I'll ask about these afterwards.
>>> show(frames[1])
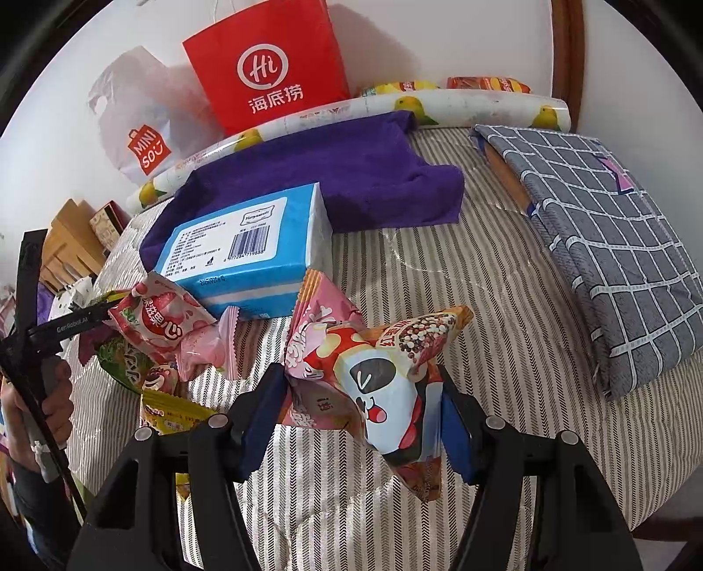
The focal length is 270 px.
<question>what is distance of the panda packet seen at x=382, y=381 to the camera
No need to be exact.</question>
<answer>8 centimetres</answer>
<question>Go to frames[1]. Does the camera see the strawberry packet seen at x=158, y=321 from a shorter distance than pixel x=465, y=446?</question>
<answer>no</answer>
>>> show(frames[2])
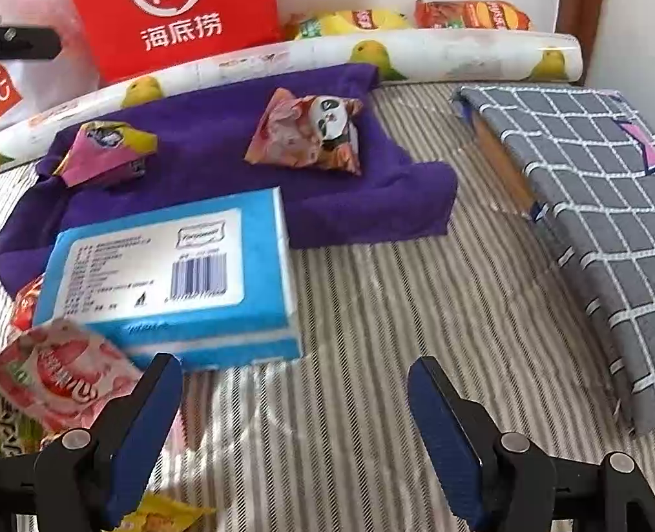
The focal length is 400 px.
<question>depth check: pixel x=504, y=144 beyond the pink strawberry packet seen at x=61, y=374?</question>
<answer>yes</answer>
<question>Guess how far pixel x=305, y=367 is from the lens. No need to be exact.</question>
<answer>22 centimetres</answer>
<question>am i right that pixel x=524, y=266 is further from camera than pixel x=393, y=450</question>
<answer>yes</answer>
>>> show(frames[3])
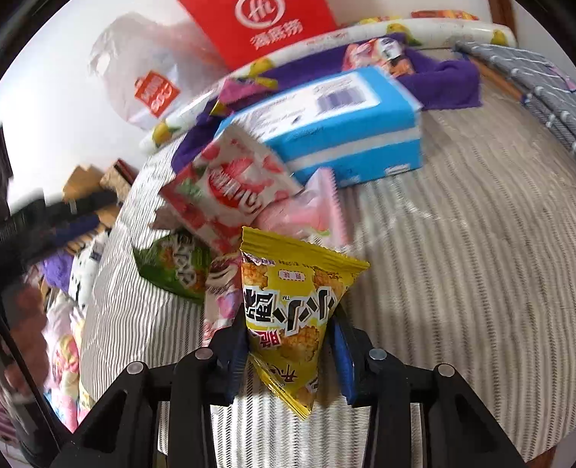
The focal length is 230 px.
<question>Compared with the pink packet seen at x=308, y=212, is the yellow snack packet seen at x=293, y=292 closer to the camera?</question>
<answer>yes</answer>
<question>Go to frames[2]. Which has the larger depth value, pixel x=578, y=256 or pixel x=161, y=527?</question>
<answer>pixel x=578, y=256</answer>
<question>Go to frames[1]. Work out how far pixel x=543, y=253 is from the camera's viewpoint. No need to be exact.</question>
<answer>19 centimetres</answer>
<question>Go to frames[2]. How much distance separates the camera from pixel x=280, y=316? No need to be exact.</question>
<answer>19 centimetres</answer>
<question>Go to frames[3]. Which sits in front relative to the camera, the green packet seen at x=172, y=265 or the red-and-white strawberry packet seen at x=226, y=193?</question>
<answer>the red-and-white strawberry packet</answer>
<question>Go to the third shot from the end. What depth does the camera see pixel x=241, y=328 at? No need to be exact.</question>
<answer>21 centimetres</answer>
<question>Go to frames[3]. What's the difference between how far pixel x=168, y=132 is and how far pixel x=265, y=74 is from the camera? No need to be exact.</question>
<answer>8 centimetres</answer>
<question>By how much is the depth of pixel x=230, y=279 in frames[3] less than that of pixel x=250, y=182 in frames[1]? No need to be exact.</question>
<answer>20 centimetres</answer>
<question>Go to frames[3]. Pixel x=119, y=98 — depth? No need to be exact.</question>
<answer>35 centimetres</answer>
